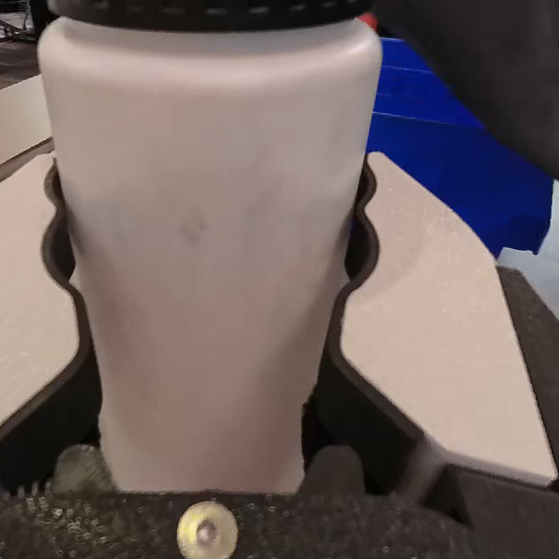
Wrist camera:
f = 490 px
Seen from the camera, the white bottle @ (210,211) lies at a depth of 0.08 meters.
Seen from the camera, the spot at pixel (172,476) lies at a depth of 0.14 meters.
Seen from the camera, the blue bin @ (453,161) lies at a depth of 0.29 meters.
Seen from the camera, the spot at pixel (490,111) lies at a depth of 0.21 meters.
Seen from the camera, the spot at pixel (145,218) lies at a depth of 0.09 meters.
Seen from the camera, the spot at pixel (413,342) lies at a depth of 0.08 meters.
